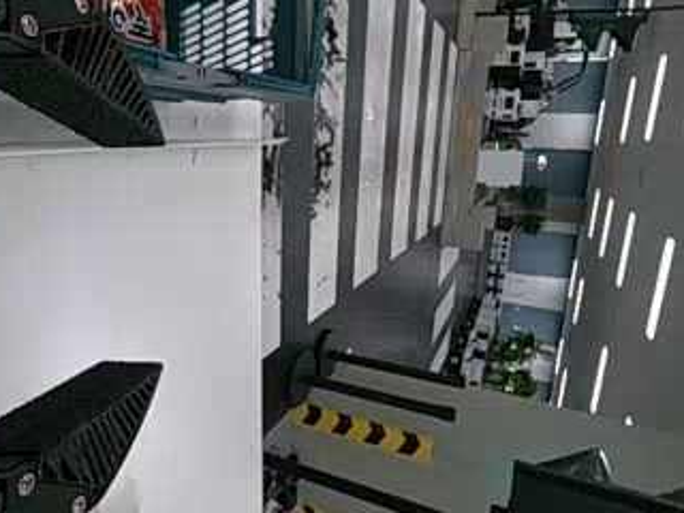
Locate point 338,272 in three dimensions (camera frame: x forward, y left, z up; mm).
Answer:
(3063, 24, -105)

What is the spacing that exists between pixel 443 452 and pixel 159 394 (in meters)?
2.214

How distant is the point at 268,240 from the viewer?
2.159 metres

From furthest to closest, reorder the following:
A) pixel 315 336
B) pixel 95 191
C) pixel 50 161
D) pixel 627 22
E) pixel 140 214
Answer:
pixel 627 22, pixel 315 336, pixel 140 214, pixel 95 191, pixel 50 161

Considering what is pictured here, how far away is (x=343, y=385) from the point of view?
2.551m

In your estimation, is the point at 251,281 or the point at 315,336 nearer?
the point at 251,281

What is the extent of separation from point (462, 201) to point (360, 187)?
421.4 cm

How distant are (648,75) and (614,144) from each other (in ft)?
8.281

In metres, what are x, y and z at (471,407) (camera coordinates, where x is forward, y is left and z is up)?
(2.852, -0.784, -0.918)

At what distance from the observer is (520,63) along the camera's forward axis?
8.249 meters

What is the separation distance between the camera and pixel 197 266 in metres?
0.540

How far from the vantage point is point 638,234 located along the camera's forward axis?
7093 millimetres

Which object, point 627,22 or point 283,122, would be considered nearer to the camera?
point 283,122

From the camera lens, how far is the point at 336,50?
2.568 meters

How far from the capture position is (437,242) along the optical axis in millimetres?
6259

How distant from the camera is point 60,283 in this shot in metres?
0.377

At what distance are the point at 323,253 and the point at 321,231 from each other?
14.2cm

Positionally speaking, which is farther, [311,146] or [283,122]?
[311,146]

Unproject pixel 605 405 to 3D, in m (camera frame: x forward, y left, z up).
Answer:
(7.357, -4.107, -2.319)

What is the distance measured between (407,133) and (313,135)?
75.26 inches

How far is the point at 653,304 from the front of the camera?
570.5cm

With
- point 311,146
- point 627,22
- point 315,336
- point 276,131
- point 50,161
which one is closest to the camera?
point 50,161

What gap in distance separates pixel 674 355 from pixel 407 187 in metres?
3.315
